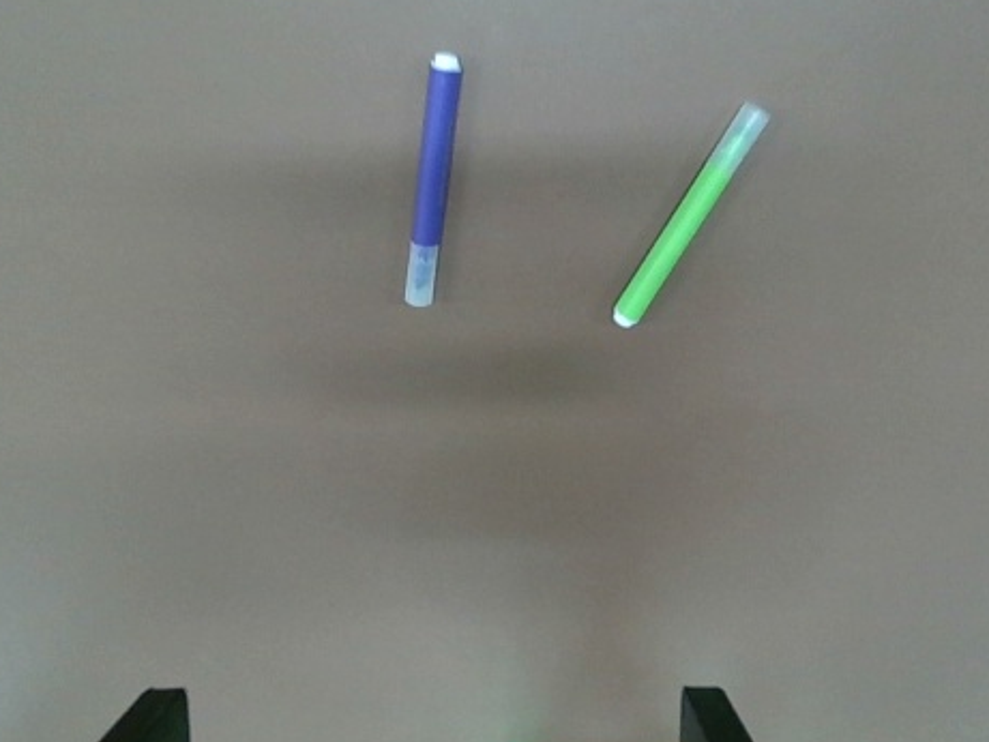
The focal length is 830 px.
Q1. If a robot sorting these two by position mixed up its rule and ordered them right-to-left instead of left-to-right, which comes first, the green pen @ x=743, y=131 or the blue-purple pen @ x=447, y=73?
A1. the green pen

Q2. With x counting up from the image's left edge, would assigning the blue-purple pen @ x=447, y=73's x to the green pen @ x=743, y=131 by mistake give an x that is too large or too small?
A2. too small

